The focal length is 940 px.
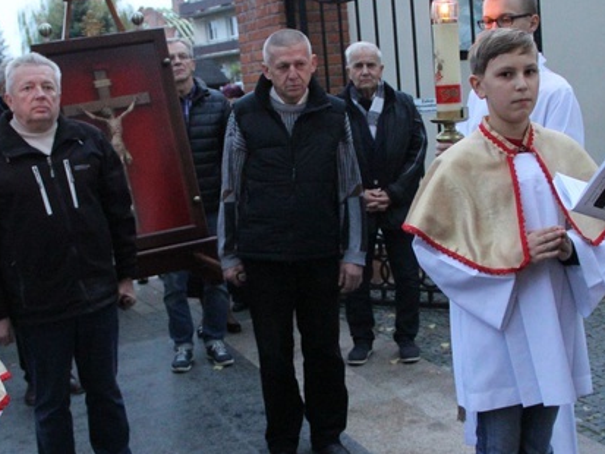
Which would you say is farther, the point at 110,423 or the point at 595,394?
the point at 595,394

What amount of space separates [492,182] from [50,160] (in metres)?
1.97

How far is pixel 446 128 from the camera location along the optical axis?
3.45m

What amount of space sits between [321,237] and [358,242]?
212 millimetres

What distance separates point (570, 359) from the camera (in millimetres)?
3304

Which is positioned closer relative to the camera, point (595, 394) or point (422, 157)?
point (595, 394)

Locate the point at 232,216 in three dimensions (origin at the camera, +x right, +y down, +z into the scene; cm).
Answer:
(-34, -5, 459)

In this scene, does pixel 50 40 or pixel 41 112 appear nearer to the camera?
pixel 41 112

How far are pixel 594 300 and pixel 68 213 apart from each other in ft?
7.31

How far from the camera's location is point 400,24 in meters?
9.09

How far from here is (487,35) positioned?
10.5 feet

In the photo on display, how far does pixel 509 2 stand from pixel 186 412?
3014 millimetres

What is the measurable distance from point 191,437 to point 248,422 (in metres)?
0.36

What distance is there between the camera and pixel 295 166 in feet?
14.7

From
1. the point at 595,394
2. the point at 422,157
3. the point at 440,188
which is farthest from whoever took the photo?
the point at 422,157

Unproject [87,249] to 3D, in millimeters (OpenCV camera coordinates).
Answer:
(-947, 101, 4147)

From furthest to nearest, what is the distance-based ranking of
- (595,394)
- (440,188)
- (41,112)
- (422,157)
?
(422,157) > (595,394) > (41,112) > (440,188)

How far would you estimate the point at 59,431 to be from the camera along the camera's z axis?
419 cm

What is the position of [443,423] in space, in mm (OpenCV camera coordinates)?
(757, 1061, 5014)

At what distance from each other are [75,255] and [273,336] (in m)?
1.04

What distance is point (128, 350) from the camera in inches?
283

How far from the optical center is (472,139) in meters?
3.25

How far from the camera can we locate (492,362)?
3.17 meters
